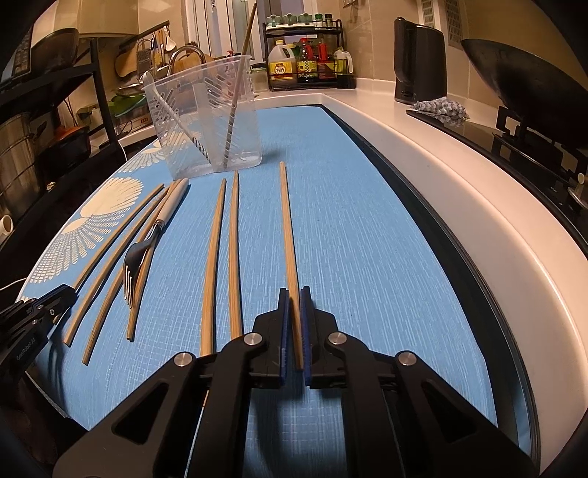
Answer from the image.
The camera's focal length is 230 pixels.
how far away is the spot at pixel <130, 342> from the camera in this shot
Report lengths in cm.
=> 10.8
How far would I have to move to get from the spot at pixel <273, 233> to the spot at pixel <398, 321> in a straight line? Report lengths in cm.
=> 11.4
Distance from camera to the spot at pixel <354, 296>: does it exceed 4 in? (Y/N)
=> Y
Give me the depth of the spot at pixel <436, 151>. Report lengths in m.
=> 0.164
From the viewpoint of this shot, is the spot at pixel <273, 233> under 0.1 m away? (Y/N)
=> N
